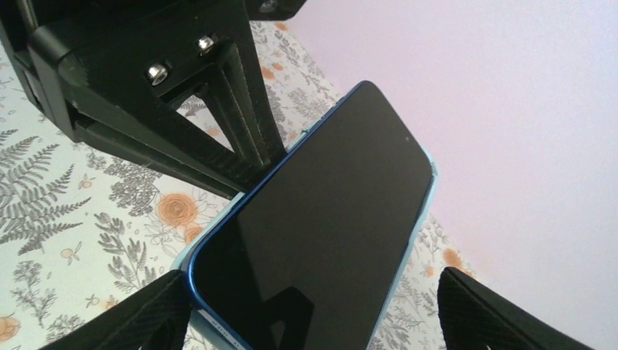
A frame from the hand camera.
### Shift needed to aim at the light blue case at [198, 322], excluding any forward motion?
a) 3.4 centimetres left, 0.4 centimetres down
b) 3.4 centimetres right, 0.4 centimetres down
a

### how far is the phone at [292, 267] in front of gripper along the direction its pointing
0.9 centimetres.

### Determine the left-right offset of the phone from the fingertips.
0.8 centimetres left.

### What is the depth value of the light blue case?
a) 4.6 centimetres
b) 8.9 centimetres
b

